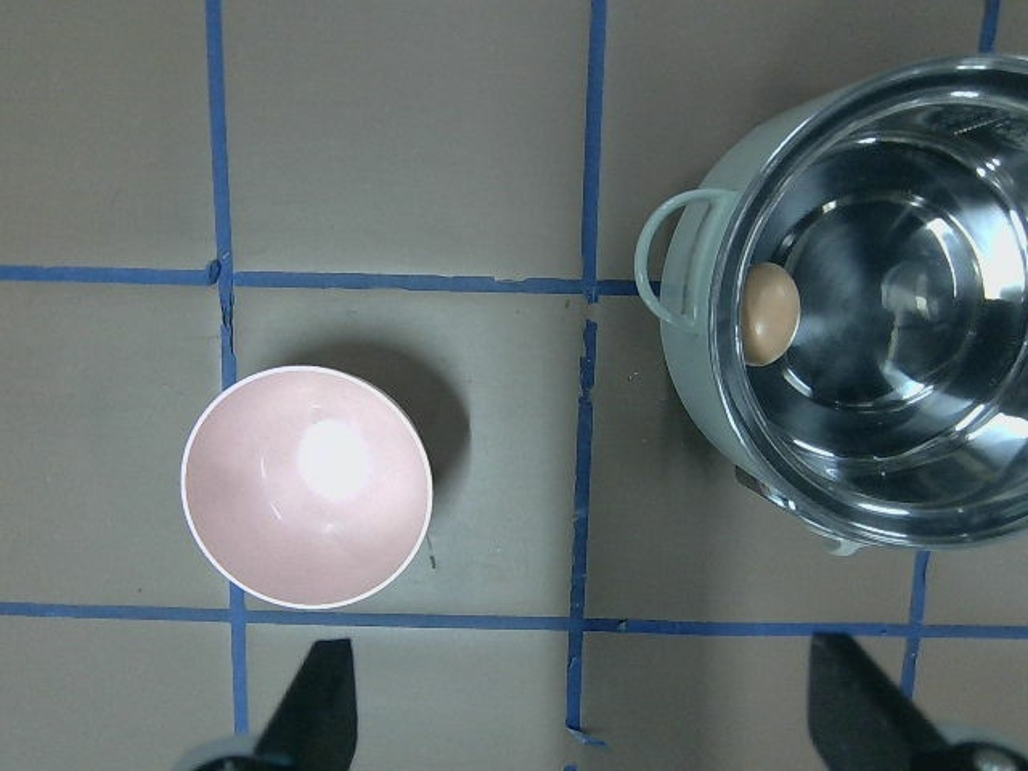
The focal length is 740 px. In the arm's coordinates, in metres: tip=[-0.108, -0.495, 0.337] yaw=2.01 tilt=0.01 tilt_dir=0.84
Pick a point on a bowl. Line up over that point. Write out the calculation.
Bowl: at (309, 474)
Where the gripper would land: (539, 411)
Offset right in the picture ≈ -0.156 m
Offset up in the picture ≈ -0.038 m
Picture right, in the arm's axes = (cos(yaw), sin(yaw)) = (cos(2.01), sin(2.01)) = (-0.425, 0.905)
Picture up, in the arm's axes = (-sin(yaw), cos(yaw)) = (-0.905, -0.425)
Move = offset right × picture right + offset up × picture up = -0.156 × (-0.425, 0.905) + (-0.038) × (-0.905, -0.425) = (0.101, -0.125) m
New position = tip + move = (-0.108, -0.495) + (0.101, -0.125) = (-0.007, -0.620) m
Distance to move = √(0.101² + (-0.125)²) = 0.161 m
Lined up to begin with (within 0.02 m)? 0.161 ≥ 0.02, so no
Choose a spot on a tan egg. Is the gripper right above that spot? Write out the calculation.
Tan egg: at (768, 320)
Where the gripper would land: (539, 411)
Offset right in the picture ≈ 0.127 m
Offset up in the picture ≈ 0.061 m
Picture right, in the arm's axes = (cos(yaw), sin(yaw)) = (cos(2.01), sin(2.01)) = (-0.425, 0.905)
Picture up, in the arm's axes = (-sin(yaw), cos(yaw)) = (-0.905, -0.425)
Move = offset right × picture right + offset up × picture up = 0.127 × (-0.425, 0.905) + 0.061 × (-0.905, -0.425) = (-0.109, 0.089) m
New position = tip + move = (-0.108, -0.495) + (-0.109, 0.089) = (-0.217, -0.406) m
Distance to move = √((-0.109)² + 0.089²) = 0.141 m
Lined up (within 0.02 m)? 0.141 ≥ 0.02, so no
